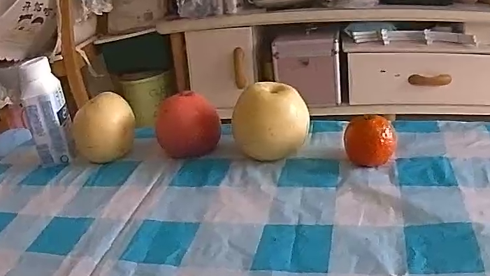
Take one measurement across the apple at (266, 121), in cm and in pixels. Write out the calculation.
Real span ≈ 7.9 cm
Opposite edges: (232, 121), (310, 121)
Span in pixels = 310 − 232 = 78 px
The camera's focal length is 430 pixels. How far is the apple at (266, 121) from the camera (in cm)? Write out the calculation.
Distance from the camera = focal length × real span ÷ span in pixels = 430 × 7.9 ÷ 78 = 43.6 cm
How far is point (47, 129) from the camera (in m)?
0.455
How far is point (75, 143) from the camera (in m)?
0.462
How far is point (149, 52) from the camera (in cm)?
148.8
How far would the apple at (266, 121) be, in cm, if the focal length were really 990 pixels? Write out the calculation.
Distance from the camera = focal length × real span ÷ span in pixels = 990 × 7.9 ÷ 78 = 100.3 cm
